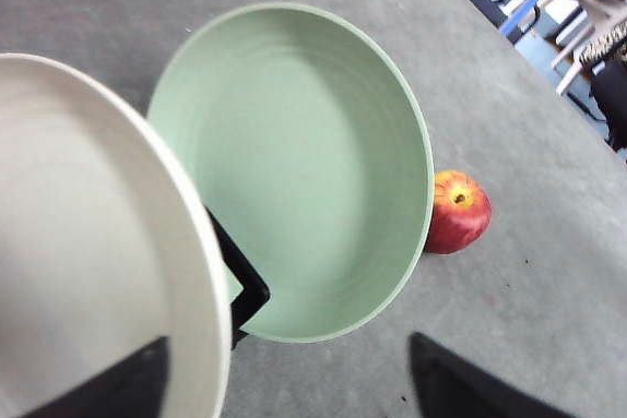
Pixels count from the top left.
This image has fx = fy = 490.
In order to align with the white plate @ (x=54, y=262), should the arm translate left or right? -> left
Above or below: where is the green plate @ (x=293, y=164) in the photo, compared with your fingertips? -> above
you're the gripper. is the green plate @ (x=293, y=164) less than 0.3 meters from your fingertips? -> yes
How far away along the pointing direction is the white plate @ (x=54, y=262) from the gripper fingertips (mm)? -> 107
